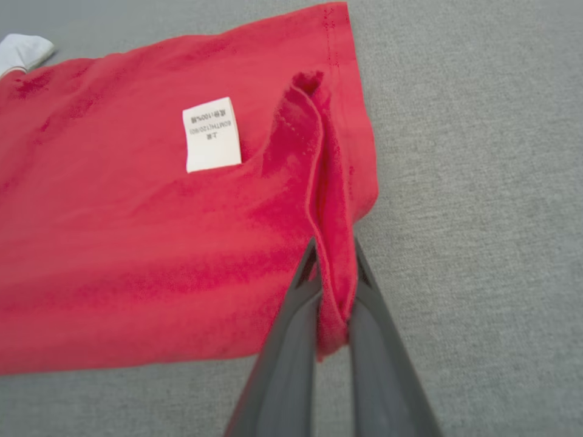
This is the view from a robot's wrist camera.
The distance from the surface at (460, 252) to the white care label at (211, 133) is 13 centimetres.
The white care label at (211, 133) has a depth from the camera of 15 centimetres.
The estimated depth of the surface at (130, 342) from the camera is 15 centimetres.
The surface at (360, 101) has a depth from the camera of 17 centimetres.
